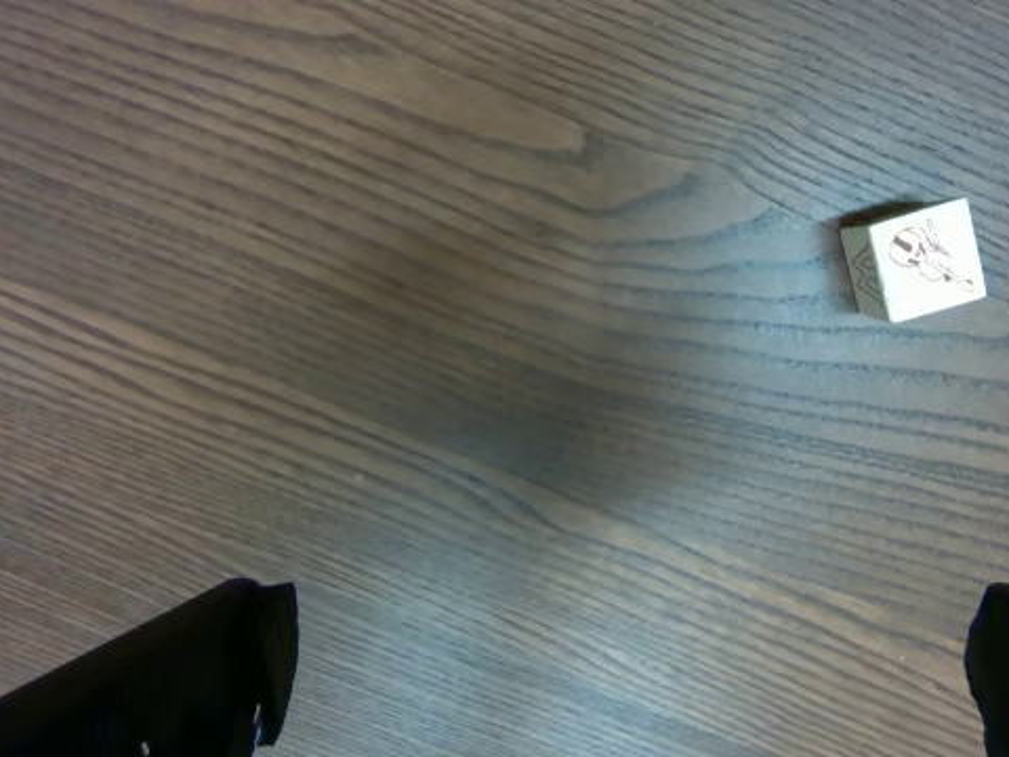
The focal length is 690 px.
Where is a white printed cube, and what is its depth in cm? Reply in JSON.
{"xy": [913, 259], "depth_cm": 20.3}
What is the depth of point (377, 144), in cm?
23.0
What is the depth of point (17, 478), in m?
0.256
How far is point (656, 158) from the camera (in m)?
0.229
